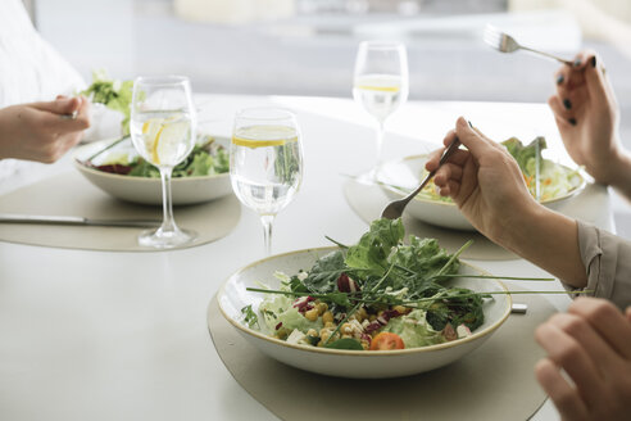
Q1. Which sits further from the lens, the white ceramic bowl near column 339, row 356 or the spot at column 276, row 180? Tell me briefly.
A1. The spot at column 276, row 180, by depth.

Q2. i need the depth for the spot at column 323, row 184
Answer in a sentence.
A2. The spot at column 323, row 184 sits about 147 cm away.

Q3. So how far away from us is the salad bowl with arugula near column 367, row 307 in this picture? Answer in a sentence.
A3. I'd say 100 cm.

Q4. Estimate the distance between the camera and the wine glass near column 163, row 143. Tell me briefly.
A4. About 123 cm.

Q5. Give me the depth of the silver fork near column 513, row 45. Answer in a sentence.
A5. It's roughly 148 cm from the lens.

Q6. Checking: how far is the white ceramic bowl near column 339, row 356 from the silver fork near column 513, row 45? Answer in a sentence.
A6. They're about 70 cm apart.

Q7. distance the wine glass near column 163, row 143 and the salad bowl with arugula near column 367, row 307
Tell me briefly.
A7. Roughly 35 cm in a straight line.

